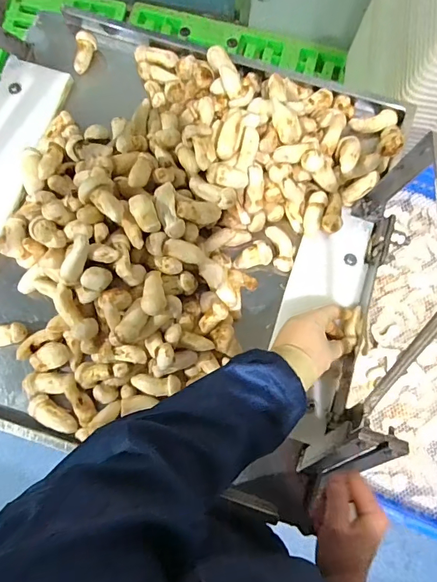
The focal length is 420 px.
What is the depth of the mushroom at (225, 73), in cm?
58.0
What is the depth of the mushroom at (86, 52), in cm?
63.1
